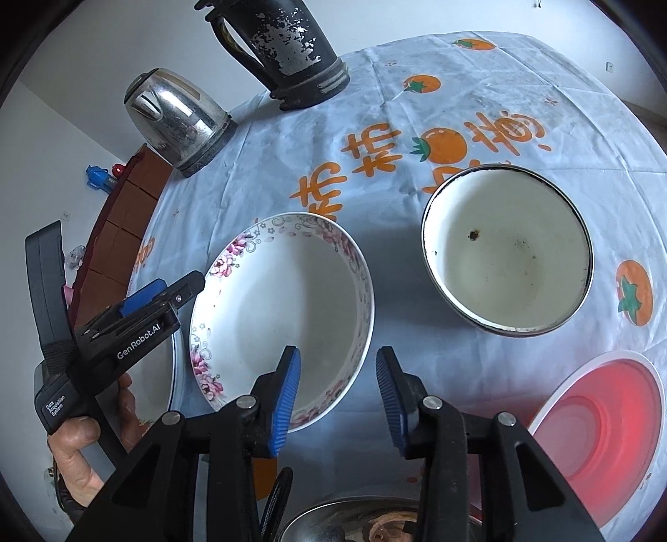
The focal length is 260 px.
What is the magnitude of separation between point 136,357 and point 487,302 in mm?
224

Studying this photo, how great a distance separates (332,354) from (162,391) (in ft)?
0.739

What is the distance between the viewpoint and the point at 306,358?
7.40 inches

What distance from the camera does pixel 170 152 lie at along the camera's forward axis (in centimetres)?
38.1

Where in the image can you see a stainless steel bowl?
(354, 520)

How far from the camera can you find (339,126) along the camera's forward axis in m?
0.276

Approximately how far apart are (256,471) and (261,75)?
516 millimetres

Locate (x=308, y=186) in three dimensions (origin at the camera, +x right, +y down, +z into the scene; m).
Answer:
(-0.029, -0.106, 0.254)

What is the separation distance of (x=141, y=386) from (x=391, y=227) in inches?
14.37

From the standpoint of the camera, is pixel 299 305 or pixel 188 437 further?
pixel 299 305

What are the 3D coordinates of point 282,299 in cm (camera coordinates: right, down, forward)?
(-4.5, 1.0, 21.6)

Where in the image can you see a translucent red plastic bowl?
[600,421]

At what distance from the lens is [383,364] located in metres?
0.106

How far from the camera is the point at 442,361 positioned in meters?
0.150

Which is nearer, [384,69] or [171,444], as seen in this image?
[171,444]

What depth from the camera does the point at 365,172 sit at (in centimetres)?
23.1

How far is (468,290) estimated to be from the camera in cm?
15.7

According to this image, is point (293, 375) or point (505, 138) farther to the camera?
point (505, 138)

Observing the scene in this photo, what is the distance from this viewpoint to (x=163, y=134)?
0.339m
